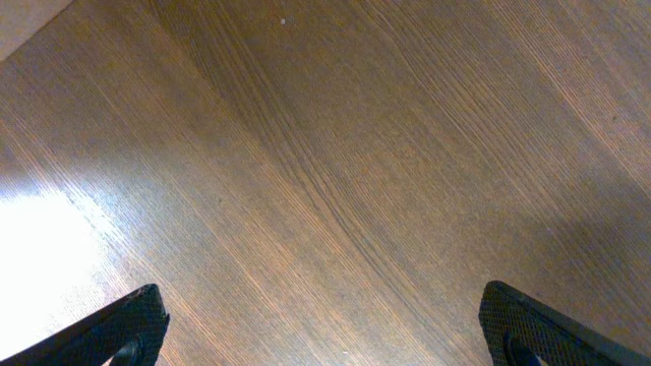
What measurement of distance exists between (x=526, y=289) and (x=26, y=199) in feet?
1.78

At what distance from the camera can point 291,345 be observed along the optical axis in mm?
348

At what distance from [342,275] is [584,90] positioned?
0.32 metres

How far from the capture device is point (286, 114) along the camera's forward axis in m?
0.35

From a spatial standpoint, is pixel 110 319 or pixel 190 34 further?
pixel 190 34

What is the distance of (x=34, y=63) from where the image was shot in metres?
0.36

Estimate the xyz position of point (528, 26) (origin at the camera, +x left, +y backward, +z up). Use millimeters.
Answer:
(-211, -342, 165)

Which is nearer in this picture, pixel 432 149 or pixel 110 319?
pixel 110 319

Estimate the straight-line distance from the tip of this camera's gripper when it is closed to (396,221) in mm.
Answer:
261

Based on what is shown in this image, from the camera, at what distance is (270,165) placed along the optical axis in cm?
34.9

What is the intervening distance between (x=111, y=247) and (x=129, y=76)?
7.31 inches

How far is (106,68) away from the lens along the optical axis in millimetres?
354

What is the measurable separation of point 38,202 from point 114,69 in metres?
0.17

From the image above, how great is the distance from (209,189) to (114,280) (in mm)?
143

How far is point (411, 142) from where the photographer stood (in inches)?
13.58

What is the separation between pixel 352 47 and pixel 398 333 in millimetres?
305

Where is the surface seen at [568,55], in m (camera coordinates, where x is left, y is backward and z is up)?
(-0.252, -0.341, 0.134)

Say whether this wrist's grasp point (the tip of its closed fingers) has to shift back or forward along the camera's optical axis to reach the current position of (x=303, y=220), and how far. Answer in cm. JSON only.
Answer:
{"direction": "forward", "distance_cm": 25.3}

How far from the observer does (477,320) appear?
0.34m

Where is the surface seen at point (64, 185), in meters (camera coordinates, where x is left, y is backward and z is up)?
(0.285, -0.355, -0.002)

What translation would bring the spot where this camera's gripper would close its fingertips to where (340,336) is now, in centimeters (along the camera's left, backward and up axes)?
(-1.5, -25.2, -12.7)

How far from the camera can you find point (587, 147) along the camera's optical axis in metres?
0.34

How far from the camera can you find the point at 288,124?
13.72 inches

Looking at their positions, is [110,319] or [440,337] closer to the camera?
[110,319]

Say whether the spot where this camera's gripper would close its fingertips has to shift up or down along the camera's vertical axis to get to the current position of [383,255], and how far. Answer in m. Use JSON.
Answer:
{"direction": "down", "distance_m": 0.041}
